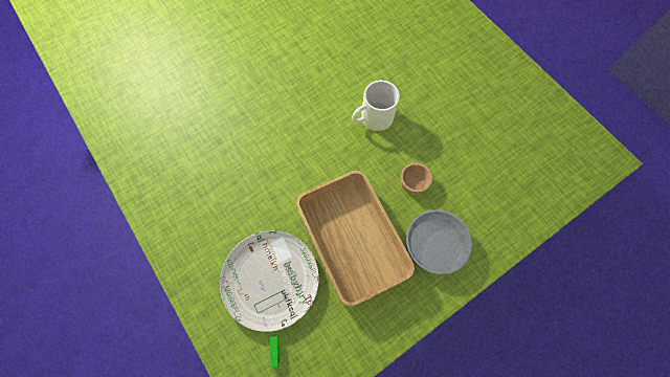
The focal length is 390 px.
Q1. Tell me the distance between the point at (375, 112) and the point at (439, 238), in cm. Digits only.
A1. 30

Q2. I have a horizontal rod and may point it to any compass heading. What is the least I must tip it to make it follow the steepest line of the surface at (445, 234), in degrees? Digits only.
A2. 0

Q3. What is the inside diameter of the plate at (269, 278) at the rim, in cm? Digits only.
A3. 19

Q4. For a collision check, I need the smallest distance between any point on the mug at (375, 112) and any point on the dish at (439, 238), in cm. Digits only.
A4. 22

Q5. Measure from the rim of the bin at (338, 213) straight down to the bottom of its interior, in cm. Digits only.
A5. 5

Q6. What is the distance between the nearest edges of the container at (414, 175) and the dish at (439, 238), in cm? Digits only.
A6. 4

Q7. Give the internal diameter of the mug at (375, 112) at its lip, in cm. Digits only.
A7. 7

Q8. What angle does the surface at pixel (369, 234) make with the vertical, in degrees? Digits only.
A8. 90

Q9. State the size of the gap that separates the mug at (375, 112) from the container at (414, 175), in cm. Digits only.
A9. 11

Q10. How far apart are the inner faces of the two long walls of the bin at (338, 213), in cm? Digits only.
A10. 14

